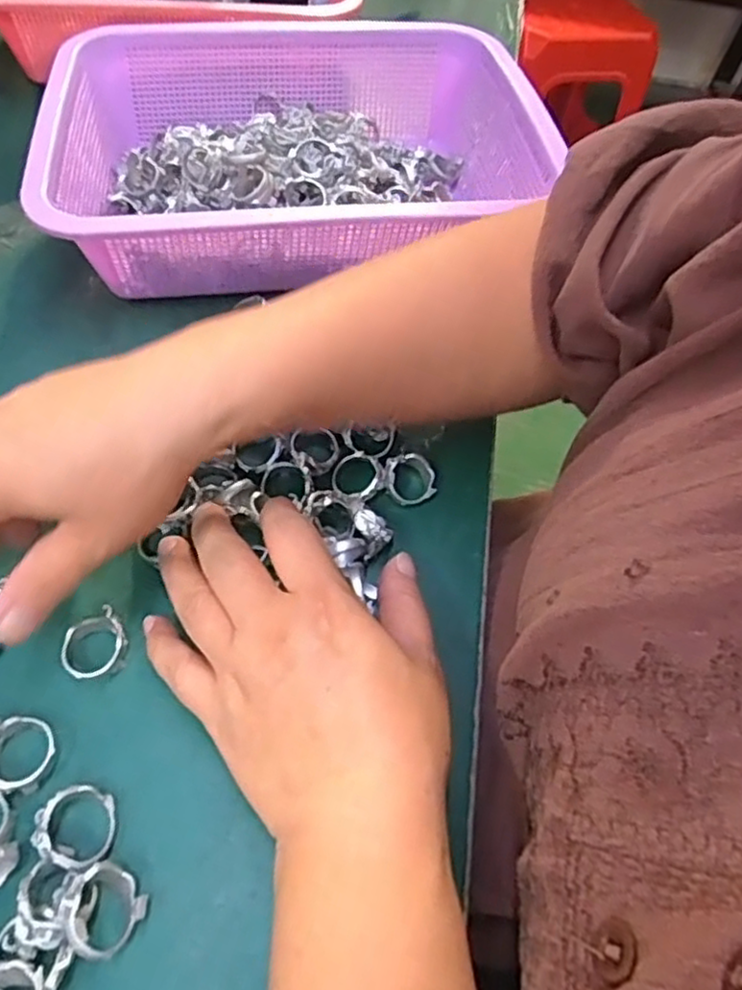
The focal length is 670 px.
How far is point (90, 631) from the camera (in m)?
0.269
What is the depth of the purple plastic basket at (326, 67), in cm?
44.0
